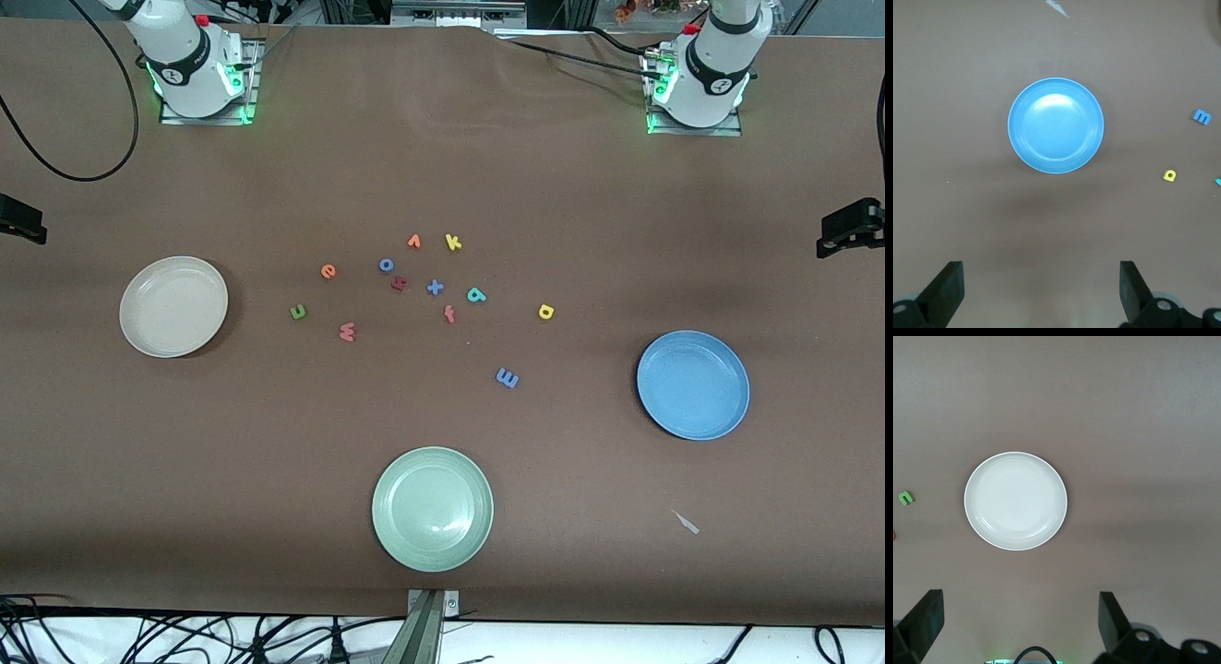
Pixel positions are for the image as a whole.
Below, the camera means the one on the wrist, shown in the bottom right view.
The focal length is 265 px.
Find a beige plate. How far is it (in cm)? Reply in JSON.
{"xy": [1015, 501], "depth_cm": 53.0}
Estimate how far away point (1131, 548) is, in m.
0.564
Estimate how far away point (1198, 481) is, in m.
0.524
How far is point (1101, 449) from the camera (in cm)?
50.6
